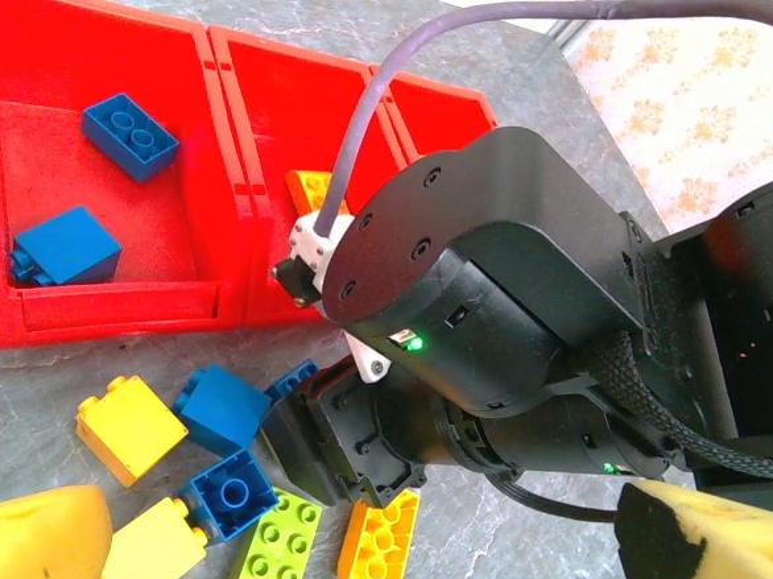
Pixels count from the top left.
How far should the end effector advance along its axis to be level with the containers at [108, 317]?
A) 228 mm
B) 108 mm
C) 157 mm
C) 157 mm
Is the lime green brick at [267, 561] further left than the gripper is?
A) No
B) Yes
B) Yes
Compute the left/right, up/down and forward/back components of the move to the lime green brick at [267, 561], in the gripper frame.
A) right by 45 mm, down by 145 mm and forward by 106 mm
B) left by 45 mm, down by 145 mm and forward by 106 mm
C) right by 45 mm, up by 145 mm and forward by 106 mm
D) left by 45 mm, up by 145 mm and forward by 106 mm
B) left by 45 mm, down by 145 mm and forward by 106 mm
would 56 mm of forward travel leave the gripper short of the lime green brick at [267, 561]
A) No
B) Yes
B) Yes
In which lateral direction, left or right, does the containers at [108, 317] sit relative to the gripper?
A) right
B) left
B) left
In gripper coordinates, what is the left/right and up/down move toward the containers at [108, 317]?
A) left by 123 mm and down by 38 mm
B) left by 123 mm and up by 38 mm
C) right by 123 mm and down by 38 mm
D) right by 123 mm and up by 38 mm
A) left by 123 mm and down by 38 mm
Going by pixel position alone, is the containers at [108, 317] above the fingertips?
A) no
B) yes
B) yes
